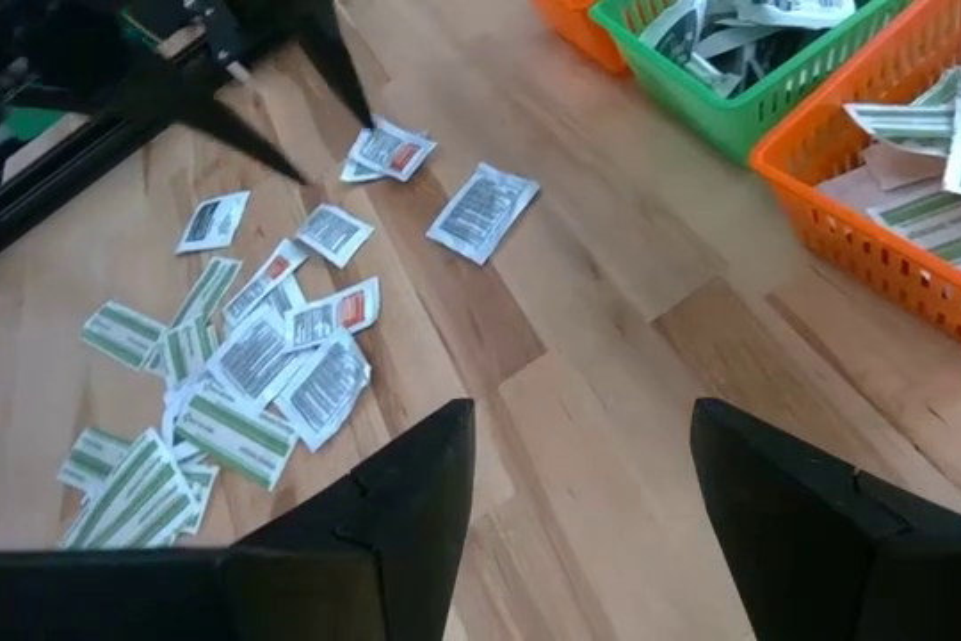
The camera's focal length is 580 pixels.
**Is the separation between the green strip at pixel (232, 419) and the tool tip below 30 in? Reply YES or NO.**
YES

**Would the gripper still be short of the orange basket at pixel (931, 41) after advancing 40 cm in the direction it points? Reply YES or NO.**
NO

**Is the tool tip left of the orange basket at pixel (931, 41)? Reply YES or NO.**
YES

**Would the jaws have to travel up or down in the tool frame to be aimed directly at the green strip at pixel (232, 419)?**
down

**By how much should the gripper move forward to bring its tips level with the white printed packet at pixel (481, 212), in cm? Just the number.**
23.0

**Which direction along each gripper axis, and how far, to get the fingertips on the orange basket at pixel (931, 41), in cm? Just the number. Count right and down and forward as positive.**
(14.4, -7.9, 15.3)

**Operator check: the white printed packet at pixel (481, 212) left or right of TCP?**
left

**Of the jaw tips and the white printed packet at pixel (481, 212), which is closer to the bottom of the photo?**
the jaw tips

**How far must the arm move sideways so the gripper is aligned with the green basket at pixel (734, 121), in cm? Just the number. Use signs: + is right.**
6.9

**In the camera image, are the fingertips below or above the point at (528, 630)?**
above

